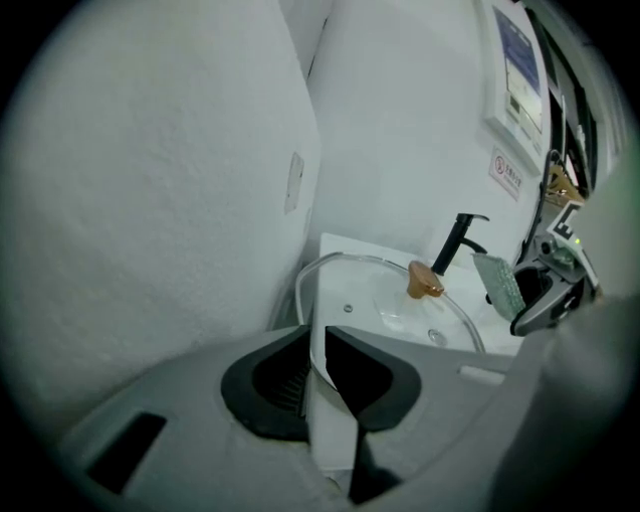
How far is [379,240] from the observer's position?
440 millimetres

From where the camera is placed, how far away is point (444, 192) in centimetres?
36.0

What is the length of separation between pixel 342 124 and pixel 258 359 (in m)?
0.450

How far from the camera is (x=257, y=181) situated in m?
0.077

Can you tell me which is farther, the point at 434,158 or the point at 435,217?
the point at 435,217

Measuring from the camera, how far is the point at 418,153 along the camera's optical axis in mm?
319

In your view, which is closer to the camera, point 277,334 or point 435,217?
point 277,334

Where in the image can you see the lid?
(391, 299)

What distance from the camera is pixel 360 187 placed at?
371mm

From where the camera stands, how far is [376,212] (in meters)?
0.400

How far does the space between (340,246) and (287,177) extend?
0.244 m

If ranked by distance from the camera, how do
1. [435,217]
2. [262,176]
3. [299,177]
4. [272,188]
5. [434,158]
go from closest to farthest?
[262,176] → [272,188] → [299,177] → [434,158] → [435,217]

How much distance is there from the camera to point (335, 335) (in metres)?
0.090

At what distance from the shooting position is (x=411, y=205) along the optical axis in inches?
15.21

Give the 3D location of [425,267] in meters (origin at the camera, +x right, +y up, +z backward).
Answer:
(0.149, -0.016, -0.189)

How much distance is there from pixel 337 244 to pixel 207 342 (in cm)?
32.2

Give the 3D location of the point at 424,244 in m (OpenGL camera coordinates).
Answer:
(0.343, 0.036, -0.440)

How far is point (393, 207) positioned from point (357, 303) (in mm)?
312
